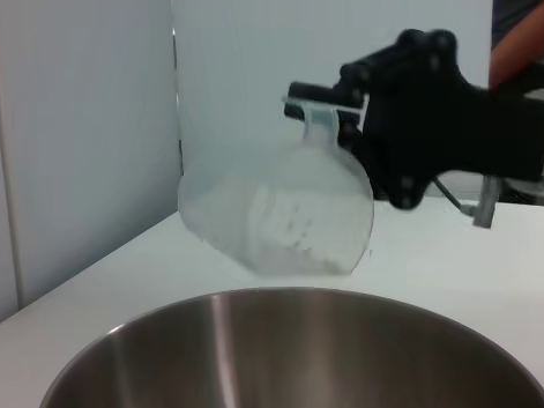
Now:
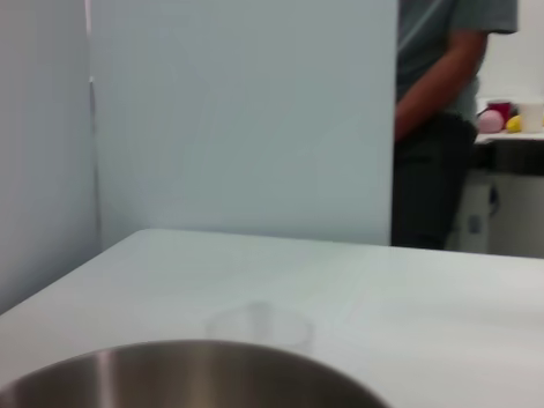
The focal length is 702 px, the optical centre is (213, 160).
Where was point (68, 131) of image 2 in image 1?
[155, 83]
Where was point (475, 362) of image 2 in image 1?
out of view
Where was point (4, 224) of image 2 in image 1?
[97, 174]
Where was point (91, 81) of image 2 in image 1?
[175, 33]
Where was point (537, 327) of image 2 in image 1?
out of view
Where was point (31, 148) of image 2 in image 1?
[121, 100]
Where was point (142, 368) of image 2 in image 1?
[255, 312]
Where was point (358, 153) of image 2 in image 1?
hidden
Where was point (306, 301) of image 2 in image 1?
[400, 253]
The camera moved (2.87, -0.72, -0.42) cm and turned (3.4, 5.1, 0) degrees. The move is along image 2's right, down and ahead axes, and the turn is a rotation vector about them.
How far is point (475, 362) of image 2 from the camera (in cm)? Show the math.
Same point in image 1: out of view, so can't triangulate
Depth ≈ 56.4 cm
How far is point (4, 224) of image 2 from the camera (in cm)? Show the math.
Same point in image 1: (97, 174)
Lens distortion: small
With the camera's turn undone = (97, 174) rotated by (-3.4, -5.1, 0) degrees = (31, 216)
Parallax in x = 31 - 4 = 27 px
Pixels from centre = 31 - 213 = -182 px
Depth = (focal length * move right - pixels from centre * move ahead) / parallax = (702 * 2.87 - (-182) * (-0.42)) / 27 = (2014.74 - 76.44) / 27 = 1938.3 / 27 = 71.8 cm
